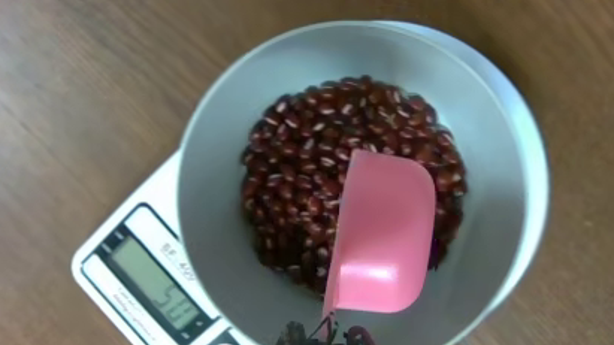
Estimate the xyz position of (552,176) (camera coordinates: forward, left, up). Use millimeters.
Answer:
(234, -122, -2)

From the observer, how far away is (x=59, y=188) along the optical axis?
0.269m

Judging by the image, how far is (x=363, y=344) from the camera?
7.9cm

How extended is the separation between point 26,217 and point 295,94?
0.175 meters

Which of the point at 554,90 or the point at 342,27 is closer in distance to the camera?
the point at 342,27

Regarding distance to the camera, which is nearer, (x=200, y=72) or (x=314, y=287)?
(x=314, y=287)

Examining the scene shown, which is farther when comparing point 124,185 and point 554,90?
point 124,185

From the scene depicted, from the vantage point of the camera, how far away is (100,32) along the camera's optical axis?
260 mm

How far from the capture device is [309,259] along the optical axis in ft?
0.663

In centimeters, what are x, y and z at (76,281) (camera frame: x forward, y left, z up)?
(27.2, 12.6, -6.0)

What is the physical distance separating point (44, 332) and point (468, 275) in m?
0.235

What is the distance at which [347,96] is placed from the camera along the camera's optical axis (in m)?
0.200

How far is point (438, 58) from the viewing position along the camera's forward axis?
16.5 centimetres

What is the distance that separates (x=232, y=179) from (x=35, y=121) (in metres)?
0.140

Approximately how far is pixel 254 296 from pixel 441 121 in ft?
0.333

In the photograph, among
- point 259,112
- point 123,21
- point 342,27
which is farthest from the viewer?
point 123,21

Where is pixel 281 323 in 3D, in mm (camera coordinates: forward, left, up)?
(184, 9, -57)

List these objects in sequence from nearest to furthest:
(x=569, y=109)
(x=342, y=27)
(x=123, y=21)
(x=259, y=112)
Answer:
(x=342, y=27) < (x=259, y=112) < (x=569, y=109) < (x=123, y=21)

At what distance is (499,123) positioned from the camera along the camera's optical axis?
157 millimetres

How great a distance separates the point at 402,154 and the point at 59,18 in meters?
0.197

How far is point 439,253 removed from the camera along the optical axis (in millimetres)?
195

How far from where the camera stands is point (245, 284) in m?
0.188

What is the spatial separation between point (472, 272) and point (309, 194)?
70mm
